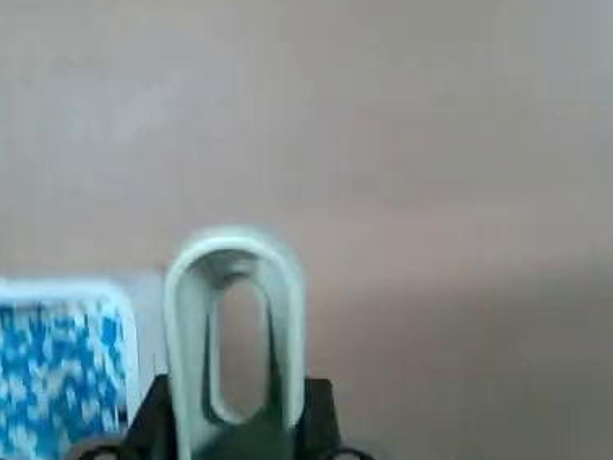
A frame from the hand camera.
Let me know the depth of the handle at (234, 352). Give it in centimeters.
45.9
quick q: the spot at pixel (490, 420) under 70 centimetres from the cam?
Yep
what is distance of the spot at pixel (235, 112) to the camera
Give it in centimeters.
45.0
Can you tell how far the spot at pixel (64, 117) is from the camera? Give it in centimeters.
44.9
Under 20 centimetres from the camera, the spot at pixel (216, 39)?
Nope
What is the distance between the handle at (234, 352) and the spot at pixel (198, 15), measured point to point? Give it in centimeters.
24.6
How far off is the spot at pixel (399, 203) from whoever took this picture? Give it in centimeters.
45.6
